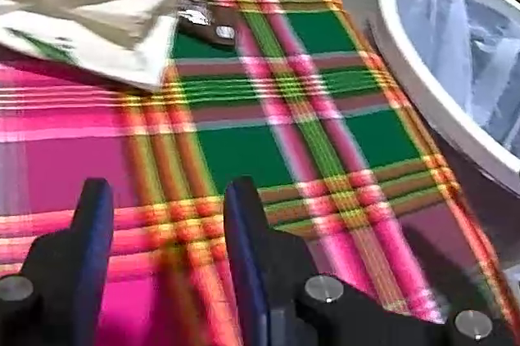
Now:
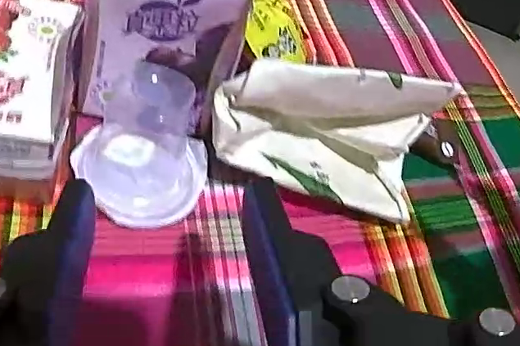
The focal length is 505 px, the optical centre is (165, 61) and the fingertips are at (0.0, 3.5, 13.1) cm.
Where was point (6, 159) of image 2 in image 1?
out of view
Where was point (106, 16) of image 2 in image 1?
out of view
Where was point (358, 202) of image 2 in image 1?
[100, 68]
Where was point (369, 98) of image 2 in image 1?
out of view
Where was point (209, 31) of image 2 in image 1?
out of view
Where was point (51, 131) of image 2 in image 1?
out of view
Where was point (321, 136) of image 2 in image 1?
[74, 15]
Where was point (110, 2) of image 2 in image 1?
out of view
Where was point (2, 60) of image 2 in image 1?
out of view
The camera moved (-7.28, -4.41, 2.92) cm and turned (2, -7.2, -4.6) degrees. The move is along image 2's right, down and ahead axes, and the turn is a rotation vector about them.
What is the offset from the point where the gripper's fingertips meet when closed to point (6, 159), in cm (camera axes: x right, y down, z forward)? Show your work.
Same point in image 1: out of view, so can't triangulate
Depth by eye ≈ 14.3 cm
Right of the camera ≈ -4.7 cm
Down from the camera ≈ 2.9 cm
Offset = (right, down, depth) − fingertips = (-4.7, 2.9, 14.3) − (0.0, 3.5, 13.1) = (-4.7, -0.6, 1.2) cm
Between the fingers? maybe
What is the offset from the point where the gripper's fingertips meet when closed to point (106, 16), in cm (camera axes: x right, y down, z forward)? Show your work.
Same point in image 1: out of view, so can't triangulate
Depth by eye ≈ 16.3 cm
Right of the camera = (x − centre x) × depth ÷ focal length = (106 − 165) × 16.3 ÷ 505 = -1.9 cm
Down from the camera = (y − centre y) × depth ÷ focal length = (16 − 61) × 16.3 ÷ 505 = -1.5 cm
Offset = (right, down, depth) − fingertips = (-1.9, -1.5, 16.3) − (0.0, 3.5, 13.1) = (-1.9, -5.0, 3.2) cm
Between the fingers? no
